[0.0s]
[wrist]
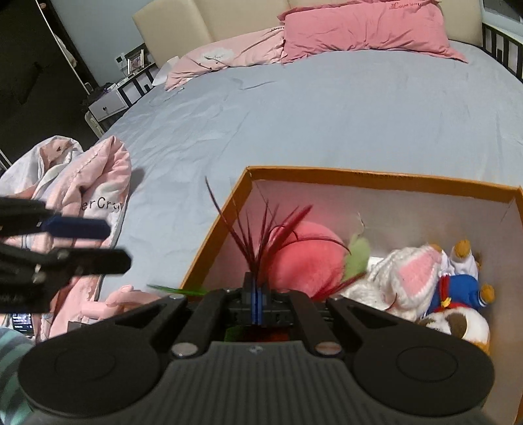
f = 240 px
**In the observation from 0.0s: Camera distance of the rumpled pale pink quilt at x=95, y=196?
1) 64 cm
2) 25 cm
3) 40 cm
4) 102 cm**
3) 40 cm

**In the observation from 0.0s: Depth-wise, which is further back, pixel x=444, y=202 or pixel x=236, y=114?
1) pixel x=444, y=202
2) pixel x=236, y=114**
2) pixel x=236, y=114

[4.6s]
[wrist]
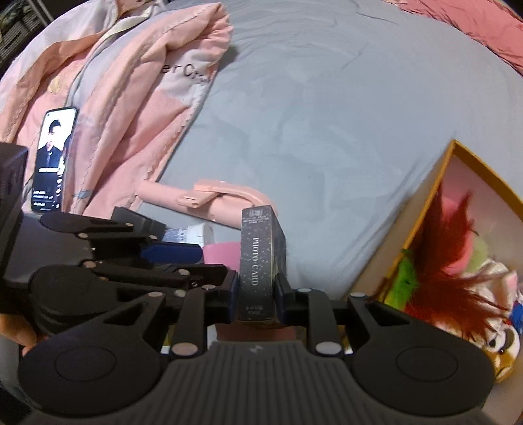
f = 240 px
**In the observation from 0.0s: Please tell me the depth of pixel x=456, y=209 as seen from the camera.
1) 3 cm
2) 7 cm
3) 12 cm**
3) 12 cm

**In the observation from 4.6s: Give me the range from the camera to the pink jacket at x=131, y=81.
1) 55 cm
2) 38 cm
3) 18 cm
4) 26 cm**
4) 26 cm

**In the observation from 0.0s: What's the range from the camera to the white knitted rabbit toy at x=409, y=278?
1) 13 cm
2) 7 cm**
1) 13 cm

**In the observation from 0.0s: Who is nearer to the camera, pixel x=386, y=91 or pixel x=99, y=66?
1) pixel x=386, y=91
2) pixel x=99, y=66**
1) pixel x=386, y=91

